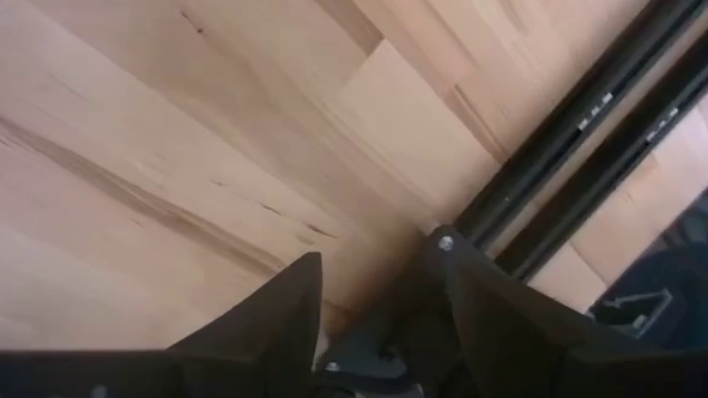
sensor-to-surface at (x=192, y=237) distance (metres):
0.206
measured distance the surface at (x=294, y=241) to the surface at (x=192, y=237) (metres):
0.055
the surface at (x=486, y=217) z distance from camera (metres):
0.245
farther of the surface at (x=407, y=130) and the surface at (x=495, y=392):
surface at (x=407, y=130)
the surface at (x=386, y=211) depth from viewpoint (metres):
0.238
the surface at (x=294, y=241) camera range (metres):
0.227
